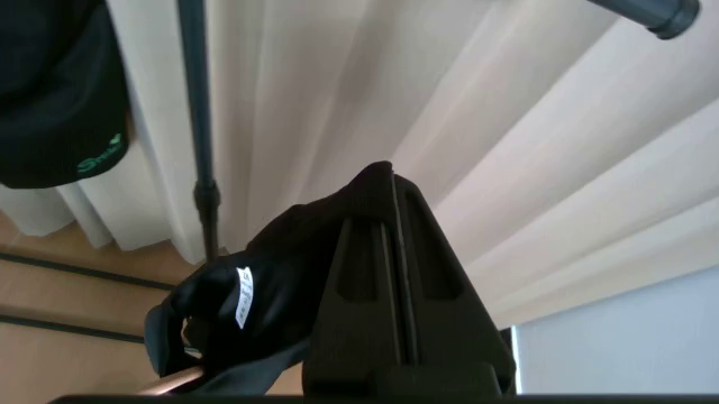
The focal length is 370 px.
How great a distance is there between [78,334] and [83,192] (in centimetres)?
46.6

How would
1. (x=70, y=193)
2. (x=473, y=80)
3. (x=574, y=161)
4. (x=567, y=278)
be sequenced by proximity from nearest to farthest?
1. (x=473, y=80)
2. (x=574, y=161)
3. (x=70, y=193)
4. (x=567, y=278)

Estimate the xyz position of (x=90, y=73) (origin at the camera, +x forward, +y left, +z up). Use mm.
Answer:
(507, 372, 179)

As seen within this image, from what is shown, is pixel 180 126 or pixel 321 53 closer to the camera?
pixel 321 53

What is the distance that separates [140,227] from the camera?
1086mm

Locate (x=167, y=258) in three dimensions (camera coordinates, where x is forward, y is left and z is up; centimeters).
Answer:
(122.7, 63.5, -19.2)

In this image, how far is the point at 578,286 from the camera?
103.7 centimetres

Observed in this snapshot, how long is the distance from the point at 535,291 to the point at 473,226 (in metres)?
0.38

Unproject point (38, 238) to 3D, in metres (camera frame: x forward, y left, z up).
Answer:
(1.137, 0.997, -0.116)

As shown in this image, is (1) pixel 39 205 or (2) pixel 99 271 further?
(2) pixel 99 271

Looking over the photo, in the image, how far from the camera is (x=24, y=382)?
97.0 cm

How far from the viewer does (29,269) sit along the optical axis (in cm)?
109.4

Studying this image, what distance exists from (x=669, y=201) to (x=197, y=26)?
789 millimetres

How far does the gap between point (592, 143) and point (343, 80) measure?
0.41 meters

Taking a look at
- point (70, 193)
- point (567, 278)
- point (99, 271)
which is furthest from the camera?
point (99, 271)

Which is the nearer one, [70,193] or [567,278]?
[70,193]

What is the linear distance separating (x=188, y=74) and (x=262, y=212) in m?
0.61

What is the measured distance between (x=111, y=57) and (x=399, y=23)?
40.4cm

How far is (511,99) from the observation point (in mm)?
528

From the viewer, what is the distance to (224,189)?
0.91m

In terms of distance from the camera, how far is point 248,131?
63.2 cm

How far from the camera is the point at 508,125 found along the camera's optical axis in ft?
1.83

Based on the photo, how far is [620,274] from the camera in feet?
3.05
